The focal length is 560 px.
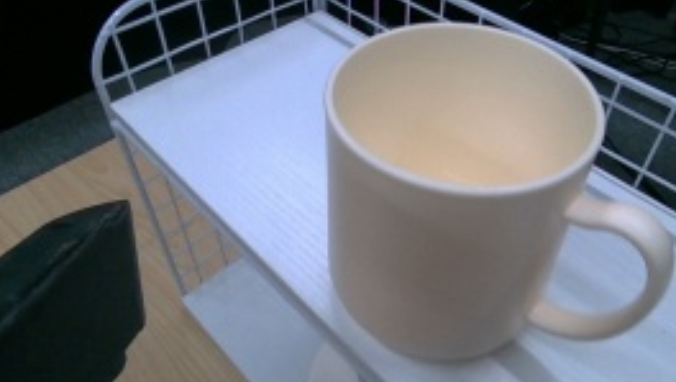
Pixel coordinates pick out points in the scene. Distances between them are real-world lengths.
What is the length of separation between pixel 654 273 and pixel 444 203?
60 millimetres

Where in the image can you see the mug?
(462, 185)

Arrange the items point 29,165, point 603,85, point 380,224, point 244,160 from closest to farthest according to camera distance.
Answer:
point 380,224 < point 244,160 < point 29,165 < point 603,85

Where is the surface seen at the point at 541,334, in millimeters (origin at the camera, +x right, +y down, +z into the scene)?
(76, 54, 206)

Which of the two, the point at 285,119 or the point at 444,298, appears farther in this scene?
the point at 285,119

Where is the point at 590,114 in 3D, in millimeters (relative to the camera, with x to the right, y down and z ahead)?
(74, -23, 159)

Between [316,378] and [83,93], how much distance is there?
1.382 meters

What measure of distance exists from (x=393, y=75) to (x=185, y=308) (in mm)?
323

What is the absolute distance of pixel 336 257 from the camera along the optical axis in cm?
19.4

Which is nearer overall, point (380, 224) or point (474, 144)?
point (380, 224)

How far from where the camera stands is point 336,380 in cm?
27.0

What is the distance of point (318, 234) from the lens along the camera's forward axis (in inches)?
9.47

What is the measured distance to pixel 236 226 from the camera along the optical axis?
0.805 ft

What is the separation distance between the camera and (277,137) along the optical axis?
0.284 meters

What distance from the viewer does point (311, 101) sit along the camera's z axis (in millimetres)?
304

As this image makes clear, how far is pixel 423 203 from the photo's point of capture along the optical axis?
13.9 centimetres

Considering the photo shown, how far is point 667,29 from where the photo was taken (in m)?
1.924

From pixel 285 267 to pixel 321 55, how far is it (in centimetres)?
15.4
